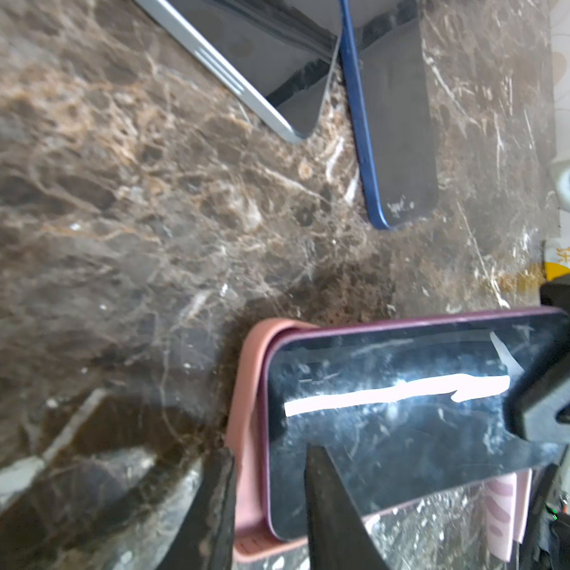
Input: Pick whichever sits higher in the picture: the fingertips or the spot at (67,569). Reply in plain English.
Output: In the picture, the fingertips appear higher than the spot at (67,569).
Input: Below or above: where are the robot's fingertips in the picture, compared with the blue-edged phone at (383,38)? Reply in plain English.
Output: The robot's fingertips appear below the blue-edged phone at (383,38) in the picture.
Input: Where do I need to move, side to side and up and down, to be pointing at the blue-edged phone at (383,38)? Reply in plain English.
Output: The gripper is lined up with the blue-edged phone at (383,38) once it moves 6.0 centimetres to the right and 12.0 centimetres up.
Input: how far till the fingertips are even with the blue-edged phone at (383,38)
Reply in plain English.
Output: Depth-wise, along the approach, the blue-edged phone at (383,38) lies in front of the fingers by 13.5 centimetres.
